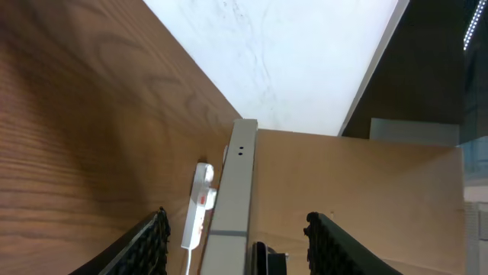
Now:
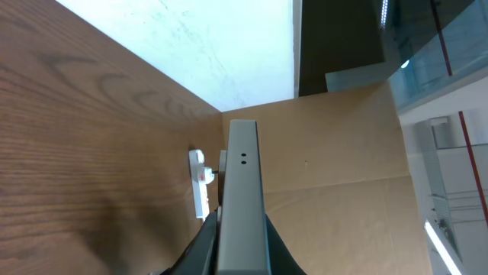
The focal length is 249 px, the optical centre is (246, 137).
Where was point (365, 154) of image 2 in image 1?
[409, 229]
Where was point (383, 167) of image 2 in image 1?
[428, 252]
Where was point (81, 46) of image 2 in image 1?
out of view
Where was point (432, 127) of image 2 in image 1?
[479, 212]
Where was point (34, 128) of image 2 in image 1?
out of view
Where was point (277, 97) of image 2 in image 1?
[319, 129]
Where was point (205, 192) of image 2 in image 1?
[202, 218]
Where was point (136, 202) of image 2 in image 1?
[97, 216]
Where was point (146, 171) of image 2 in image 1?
[129, 177]
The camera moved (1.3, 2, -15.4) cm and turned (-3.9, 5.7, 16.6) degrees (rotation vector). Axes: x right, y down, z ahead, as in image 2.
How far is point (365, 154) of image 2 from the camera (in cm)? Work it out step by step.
Match in image 1: (409, 229)
Lens distortion: small
Without the rotation = (409, 229) rotated by (3.9, -5.7, -16.6) degrees = (389, 163)
Disparity in x = 389 - 365 = 24 px
Pixels from centre = 389 - 246 = 143 px
Depth = (focal length * move right - pixels from centre * move ahead) / disparity = (249 * 1.3 - 143 * (-15.4)) / 24 = (323.7 - (-2202.2)) / 24 = 2525.9 / 24 = 105.2 cm
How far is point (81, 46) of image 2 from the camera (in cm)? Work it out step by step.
Match in image 1: out of view, so can't triangulate
Depth by eye ~ 40.4 cm
